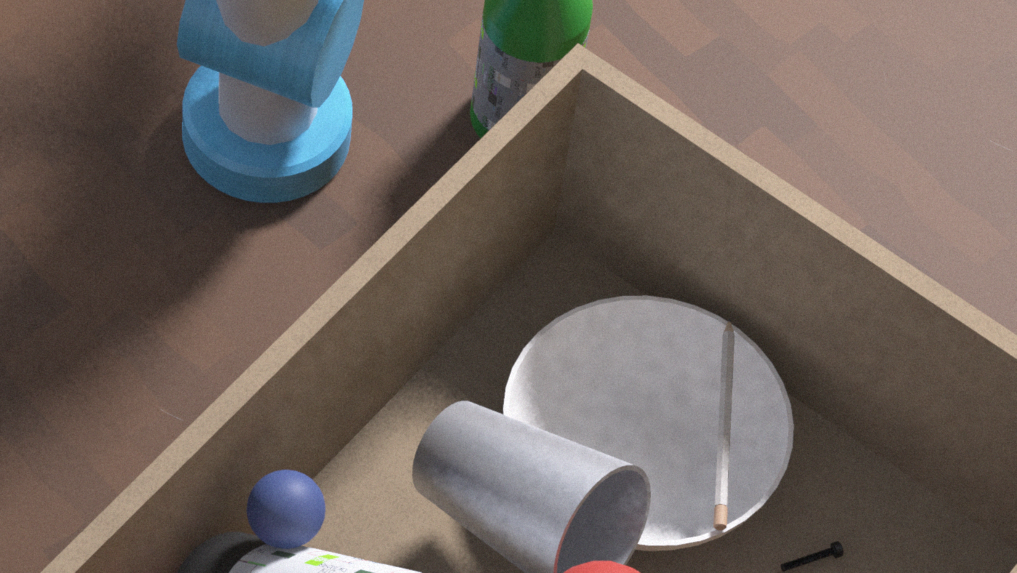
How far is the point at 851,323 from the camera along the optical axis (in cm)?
187.3

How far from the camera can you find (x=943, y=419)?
187.7 cm

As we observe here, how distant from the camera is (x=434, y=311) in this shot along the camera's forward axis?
1.911m

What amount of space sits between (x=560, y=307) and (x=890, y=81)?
290 millimetres

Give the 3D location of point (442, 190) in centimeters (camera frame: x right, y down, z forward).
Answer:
(-3.7, -5.4, 182.1)

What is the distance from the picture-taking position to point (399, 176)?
2033 mm

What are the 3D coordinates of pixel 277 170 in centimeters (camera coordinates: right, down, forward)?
(-14.1, -7.1, 198.6)

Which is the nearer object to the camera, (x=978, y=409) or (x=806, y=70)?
(x=978, y=409)

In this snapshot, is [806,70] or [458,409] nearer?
[458,409]

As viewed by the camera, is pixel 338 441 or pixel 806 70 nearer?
pixel 338 441

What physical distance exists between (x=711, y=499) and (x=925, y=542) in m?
0.130

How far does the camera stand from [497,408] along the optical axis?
6.369 feet

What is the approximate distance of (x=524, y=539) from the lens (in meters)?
1.774

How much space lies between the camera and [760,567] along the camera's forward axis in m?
1.896

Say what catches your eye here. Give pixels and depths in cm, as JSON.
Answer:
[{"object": "ball", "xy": [285, 509], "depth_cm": 174.0}, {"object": "bowl", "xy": [659, 407], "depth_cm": 194.7}]

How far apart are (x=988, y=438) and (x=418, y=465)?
329 millimetres

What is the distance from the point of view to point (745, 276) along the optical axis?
191.1 cm

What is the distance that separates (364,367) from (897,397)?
31.2 centimetres
